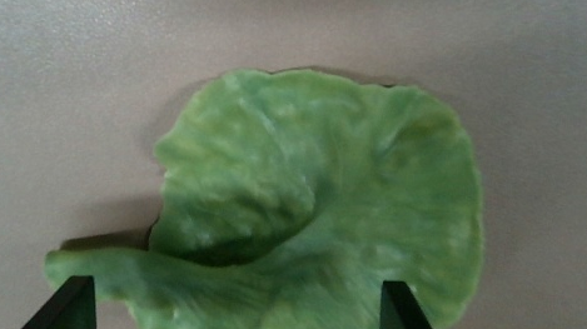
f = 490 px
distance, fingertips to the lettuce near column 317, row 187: 0.05 m
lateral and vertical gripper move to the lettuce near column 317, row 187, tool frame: right 0.03 m; up 0.04 m
